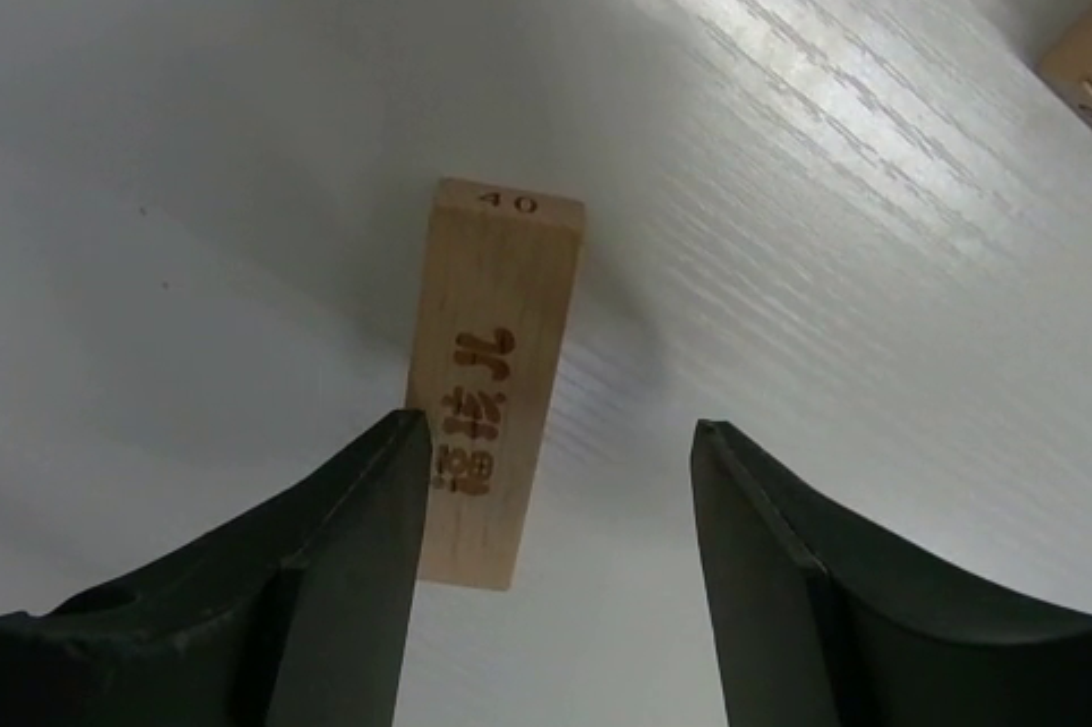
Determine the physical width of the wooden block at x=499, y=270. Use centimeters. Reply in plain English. Something like 2.4 centimetres.
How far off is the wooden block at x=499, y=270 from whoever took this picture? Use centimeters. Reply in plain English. Roughly 14.3 centimetres from the viewpoint.
